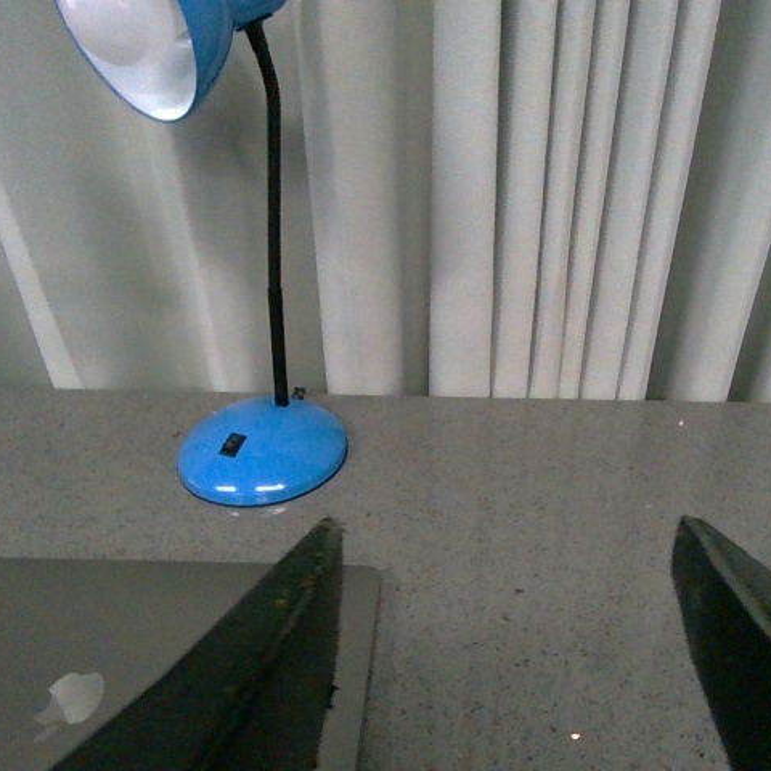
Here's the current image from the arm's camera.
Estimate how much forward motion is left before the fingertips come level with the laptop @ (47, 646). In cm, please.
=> Approx. 16.9 cm.
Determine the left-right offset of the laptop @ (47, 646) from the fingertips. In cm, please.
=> 24.1 cm left.
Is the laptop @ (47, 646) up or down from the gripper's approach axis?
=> Down.
